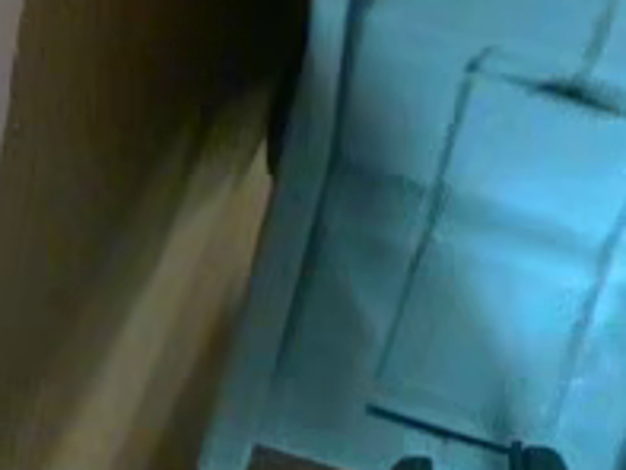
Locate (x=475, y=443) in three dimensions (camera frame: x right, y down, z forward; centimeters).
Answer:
(1.6, 2.0, 10.2)

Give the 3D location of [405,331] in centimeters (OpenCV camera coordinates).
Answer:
(0.9, 0.9, 9.9)

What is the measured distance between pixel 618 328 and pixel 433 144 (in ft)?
0.083

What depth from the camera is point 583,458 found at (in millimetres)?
101

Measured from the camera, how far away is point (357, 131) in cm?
9.0

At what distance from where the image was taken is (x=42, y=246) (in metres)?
0.083

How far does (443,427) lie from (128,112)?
4.2cm

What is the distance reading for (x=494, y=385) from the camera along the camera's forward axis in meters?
0.100

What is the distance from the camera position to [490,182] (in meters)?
0.090

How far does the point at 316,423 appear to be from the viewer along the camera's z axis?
0.343 feet

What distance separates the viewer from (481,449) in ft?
0.336

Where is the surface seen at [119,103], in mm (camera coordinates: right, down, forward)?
(-16, -12, 91)

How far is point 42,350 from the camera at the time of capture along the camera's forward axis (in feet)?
0.301

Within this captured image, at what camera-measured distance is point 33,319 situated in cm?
8.7
